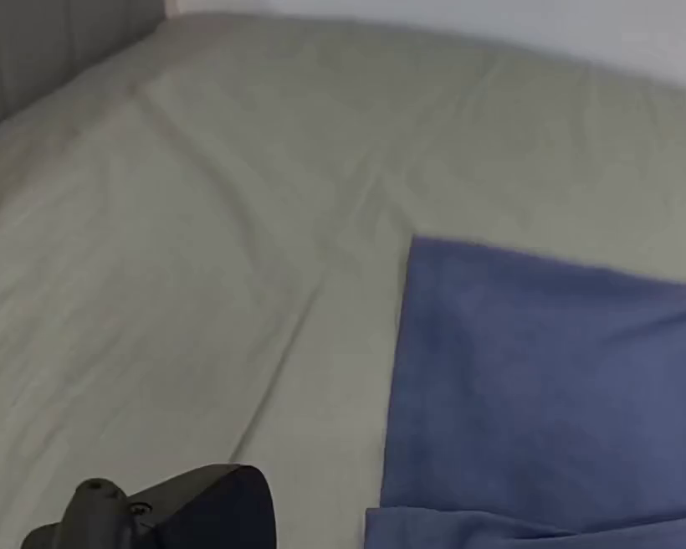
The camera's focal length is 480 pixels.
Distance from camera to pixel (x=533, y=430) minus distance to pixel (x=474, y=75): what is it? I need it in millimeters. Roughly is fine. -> -394 millimeters
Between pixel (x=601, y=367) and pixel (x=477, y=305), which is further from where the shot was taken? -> pixel (x=477, y=305)
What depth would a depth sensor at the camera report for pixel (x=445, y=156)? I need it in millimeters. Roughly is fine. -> 445 millimeters
